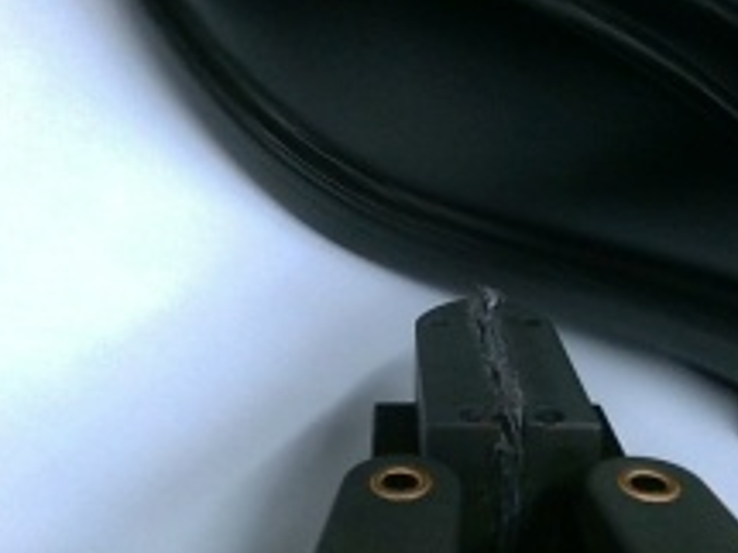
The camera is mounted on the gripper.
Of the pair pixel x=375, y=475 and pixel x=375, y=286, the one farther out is pixel x=375, y=286.
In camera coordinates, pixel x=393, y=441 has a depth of 8.9 centimeters.
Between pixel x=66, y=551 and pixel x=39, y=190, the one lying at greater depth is pixel x=39, y=190.
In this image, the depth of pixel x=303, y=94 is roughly 14.5 centimeters.
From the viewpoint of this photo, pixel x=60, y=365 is 14.5 centimeters away.
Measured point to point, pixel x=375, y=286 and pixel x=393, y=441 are 6.5 centimeters apart.
